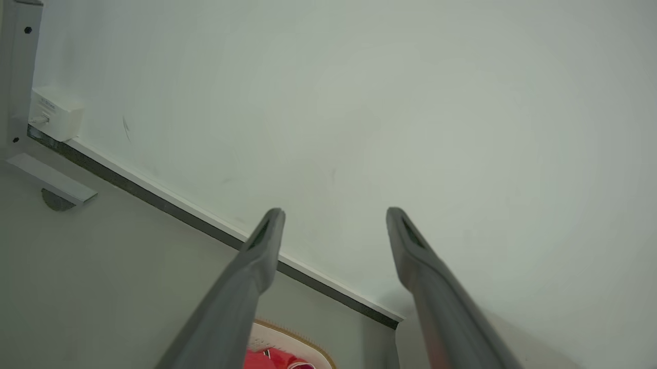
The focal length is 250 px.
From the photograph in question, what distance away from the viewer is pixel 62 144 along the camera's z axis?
1.900ft

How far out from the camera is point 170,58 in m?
0.507

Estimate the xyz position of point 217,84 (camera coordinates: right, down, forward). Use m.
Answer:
(-0.238, -0.238, 0.529)

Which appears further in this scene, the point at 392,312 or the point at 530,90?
the point at 392,312

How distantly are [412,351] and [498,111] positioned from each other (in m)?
0.619

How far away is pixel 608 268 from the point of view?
738 millimetres

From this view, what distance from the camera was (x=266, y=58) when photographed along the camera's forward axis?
1.655 ft

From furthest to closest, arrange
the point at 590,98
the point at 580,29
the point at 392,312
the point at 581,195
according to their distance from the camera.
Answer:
the point at 392,312 > the point at 581,195 > the point at 590,98 > the point at 580,29

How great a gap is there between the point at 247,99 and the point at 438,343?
57.9 cm

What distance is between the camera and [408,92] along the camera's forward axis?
0.528 metres

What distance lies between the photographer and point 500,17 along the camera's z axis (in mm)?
457

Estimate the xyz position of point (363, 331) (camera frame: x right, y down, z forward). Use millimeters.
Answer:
(113, 444, 808)

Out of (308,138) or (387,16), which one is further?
(308,138)

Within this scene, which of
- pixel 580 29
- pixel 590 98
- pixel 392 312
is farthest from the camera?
pixel 392 312

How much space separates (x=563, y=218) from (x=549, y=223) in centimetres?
3.7

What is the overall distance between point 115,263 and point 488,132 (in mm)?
868

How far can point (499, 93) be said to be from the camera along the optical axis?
0.522m

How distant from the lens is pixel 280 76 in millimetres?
519

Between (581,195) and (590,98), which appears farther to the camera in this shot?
(581,195)

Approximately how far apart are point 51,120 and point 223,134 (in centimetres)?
38.1

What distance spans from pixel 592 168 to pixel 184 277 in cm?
103.0

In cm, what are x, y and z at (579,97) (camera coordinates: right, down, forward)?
(54.3, -21.4, 51.7)

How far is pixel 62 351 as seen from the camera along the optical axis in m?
0.373
